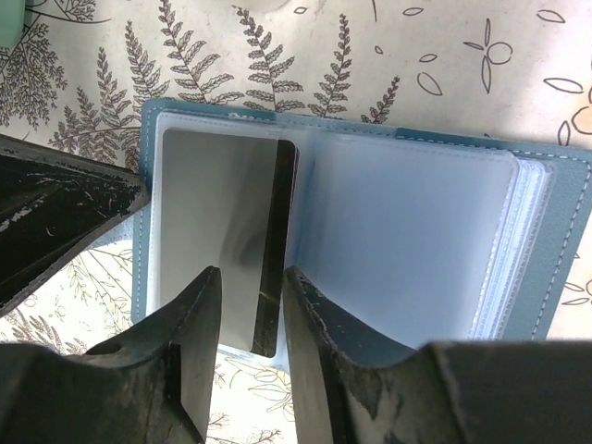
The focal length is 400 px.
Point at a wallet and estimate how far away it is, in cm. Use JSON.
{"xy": [425, 221], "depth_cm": 13.3}
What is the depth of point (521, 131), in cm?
12.3
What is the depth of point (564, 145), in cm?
12.0
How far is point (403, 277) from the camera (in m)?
0.139
